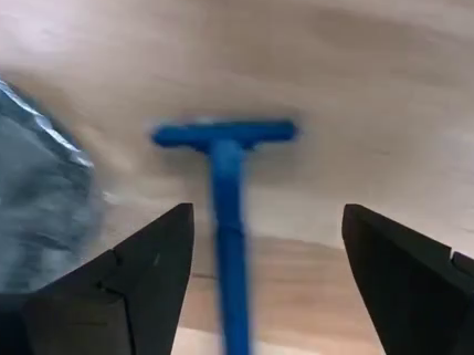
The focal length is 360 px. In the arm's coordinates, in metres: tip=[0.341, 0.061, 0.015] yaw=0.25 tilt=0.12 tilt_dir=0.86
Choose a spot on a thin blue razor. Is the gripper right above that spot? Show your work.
Thin blue razor: pixel (229, 183)
Going straight down, the gripper lands at: (262, 212)
Gap right in the picture ≈ -0.011 m
Gap up in the picture ≈ 0.012 m
Picture right, in the arm's axes = (cos(yaw), sin(yaw)) = (cos(0.25), sin(0.25)) = (0.969, 0.247)
Picture up, in the arm's axes = (-sin(yaw), cos(yaw)) = (-0.247, 0.969)
Move = gap right × picture right + gap up × picture up = -0.011 × (0.969, 0.247) + 0.012 × (-0.247, 0.969) = (-0.014, 0.009) m
New position = tip + move = (0.341, 0.061) + (-0.014, 0.009) = (0.327, 0.070) m
Distance to move = √((-0.014)² + 0.009²) = 0.017 m
Lined up (within 0.02 m)? 0.017 < 0.02, so yes
